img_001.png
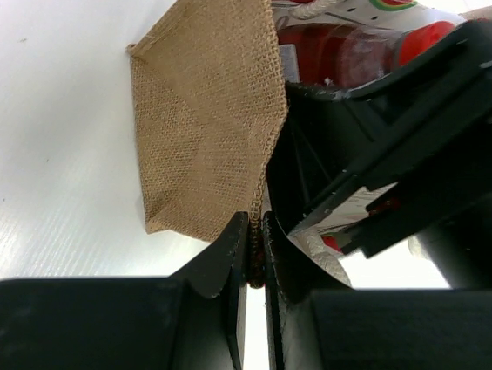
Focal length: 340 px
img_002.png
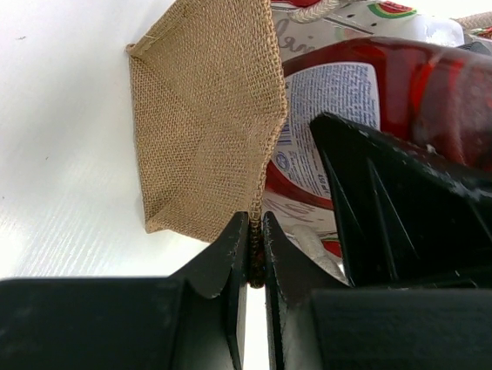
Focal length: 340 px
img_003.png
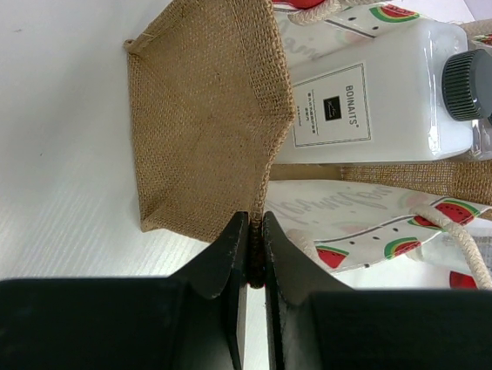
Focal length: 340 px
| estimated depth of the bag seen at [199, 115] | 18.7 cm. |
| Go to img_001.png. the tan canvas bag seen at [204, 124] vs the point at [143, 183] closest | The tan canvas bag seen at [204, 124]. |
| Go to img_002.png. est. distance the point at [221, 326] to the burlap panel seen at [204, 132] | 12.8 cm. |
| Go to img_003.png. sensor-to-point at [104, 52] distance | 23.5 cm. |
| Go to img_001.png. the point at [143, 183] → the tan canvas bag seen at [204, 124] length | 8.6 cm. |
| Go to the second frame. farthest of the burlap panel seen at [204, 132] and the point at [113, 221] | The point at [113, 221]. |
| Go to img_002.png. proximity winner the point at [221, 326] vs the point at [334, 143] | The point at [221, 326]. |
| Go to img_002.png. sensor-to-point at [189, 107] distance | 19.4 cm. |
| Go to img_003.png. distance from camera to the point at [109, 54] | 23.7 cm. |
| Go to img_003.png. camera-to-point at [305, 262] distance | 9.2 cm. |
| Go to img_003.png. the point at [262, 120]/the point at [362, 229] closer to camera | The point at [262, 120]. |
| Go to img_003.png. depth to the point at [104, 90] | 23.6 cm. |
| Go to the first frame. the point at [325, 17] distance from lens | 17.1 cm. |
